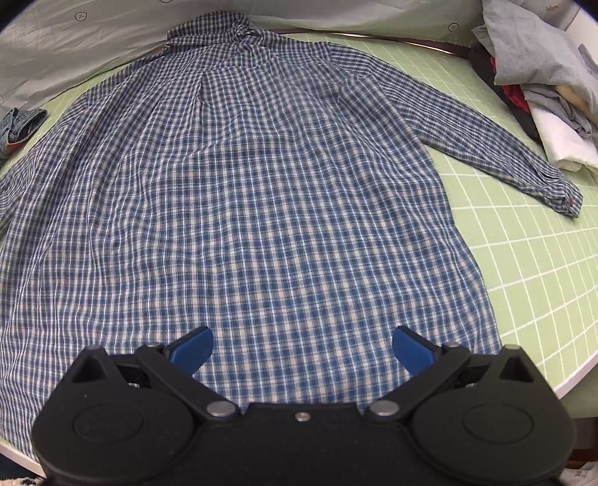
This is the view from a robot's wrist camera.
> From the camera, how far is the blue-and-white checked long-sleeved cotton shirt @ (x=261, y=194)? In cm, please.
Approximately 26.1 cm.
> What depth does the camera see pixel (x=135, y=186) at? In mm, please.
255 mm, roughly.
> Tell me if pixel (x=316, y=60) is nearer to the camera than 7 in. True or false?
false
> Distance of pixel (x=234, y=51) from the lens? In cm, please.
Its depth is about 37.0 cm.
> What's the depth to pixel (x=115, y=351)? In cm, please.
It's 19.3 cm away.
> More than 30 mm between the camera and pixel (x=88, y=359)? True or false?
true
